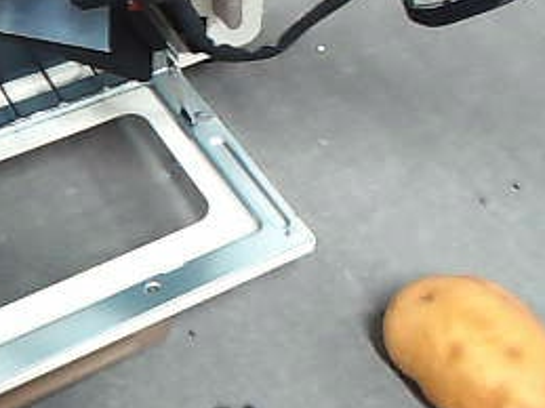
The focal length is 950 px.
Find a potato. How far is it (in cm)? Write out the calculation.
Location: (480, 356)
Endpoints: (431, 402), (525, 308)
Size in pixels = sqrt((525 - 431)^2 + (402 - 308)^2) = 133 px
Real size: about 6.2 cm
Distance = focal length * real size / size in pixels = 950 * 6.2 / 133 = 44.3 cm
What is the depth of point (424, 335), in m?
0.448
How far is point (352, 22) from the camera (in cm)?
64.2
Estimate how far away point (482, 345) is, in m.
0.434
